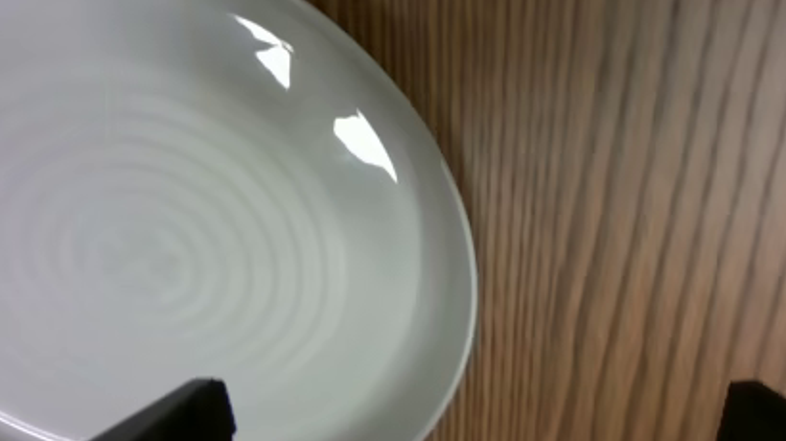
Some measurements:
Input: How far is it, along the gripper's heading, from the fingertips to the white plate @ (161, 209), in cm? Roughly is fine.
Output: Around 7 centimeters.
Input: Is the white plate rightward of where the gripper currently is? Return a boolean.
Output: False
